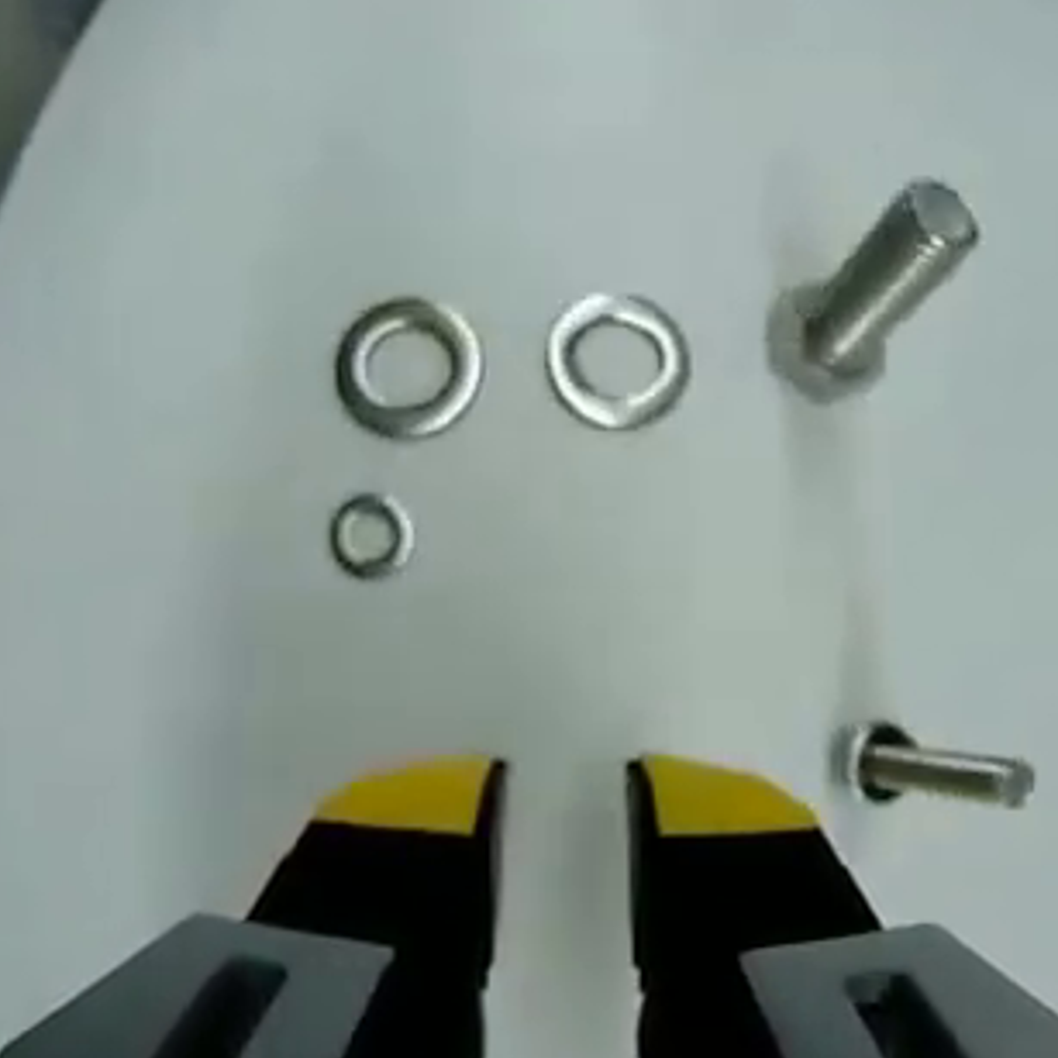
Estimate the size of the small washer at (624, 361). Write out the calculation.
Real size ≈ 3.5 cm
Opposite edges: (549, 361), (687, 361)
Size in pixels = 687 − 549 = 138 px
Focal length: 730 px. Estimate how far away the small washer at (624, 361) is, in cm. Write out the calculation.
Distance = focal length × real size / size in pixels = 730 × 3.5 / 138 = 18.5 cm
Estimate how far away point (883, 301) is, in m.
0.144
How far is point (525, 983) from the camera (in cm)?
13.3
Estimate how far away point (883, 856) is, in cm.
14.6
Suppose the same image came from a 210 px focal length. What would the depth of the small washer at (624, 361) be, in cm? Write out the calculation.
Distance = focal length × real size / size in pixels = 210 × 3.5 / 138 = 5.3 cm
